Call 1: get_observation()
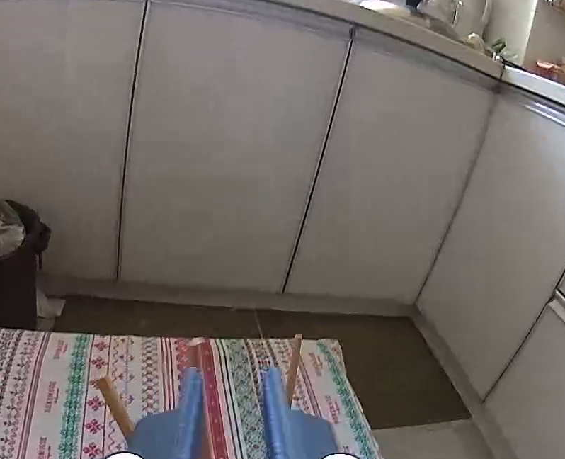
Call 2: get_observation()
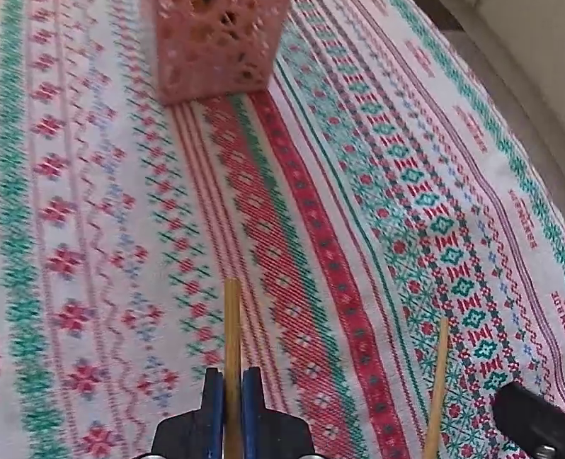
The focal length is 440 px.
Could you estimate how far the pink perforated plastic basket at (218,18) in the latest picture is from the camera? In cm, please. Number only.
20.0
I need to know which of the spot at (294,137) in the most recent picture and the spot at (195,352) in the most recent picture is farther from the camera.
spot at (294,137) in the most recent picture
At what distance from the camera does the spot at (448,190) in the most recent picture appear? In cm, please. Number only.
23.2
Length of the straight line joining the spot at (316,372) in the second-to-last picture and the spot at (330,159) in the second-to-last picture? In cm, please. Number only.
52.7
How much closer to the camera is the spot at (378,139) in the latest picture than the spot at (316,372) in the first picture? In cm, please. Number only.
27.6
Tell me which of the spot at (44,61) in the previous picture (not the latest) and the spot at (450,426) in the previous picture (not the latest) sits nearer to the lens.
spot at (44,61) in the previous picture (not the latest)
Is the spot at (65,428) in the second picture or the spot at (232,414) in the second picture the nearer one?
spot at (232,414) in the second picture
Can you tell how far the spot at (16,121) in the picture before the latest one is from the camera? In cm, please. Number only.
72.0
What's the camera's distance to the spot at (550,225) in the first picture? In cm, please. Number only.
76.9
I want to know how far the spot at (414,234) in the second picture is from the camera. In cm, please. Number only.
21.6
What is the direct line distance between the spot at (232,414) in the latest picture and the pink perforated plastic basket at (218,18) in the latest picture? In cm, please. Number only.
18.2
